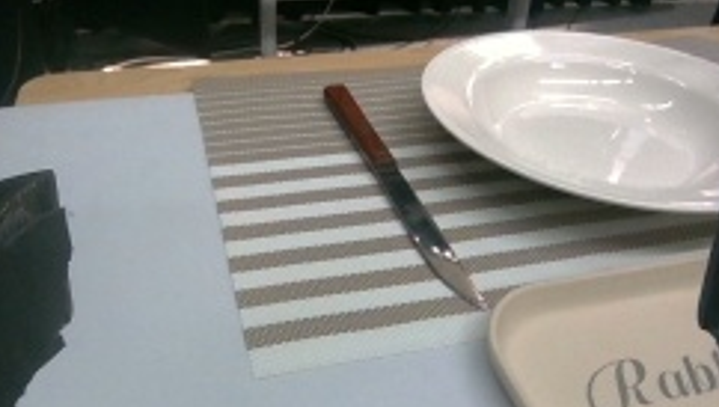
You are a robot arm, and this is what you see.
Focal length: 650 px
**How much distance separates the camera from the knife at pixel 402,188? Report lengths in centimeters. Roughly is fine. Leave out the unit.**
34

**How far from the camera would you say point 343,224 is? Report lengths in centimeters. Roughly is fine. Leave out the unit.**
32

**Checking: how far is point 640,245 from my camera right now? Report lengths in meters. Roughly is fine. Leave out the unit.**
0.32

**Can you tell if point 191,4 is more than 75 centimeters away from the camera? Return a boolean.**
True

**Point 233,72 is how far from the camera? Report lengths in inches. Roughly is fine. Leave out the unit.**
20

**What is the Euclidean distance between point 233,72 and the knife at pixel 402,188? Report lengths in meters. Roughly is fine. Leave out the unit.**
0.22

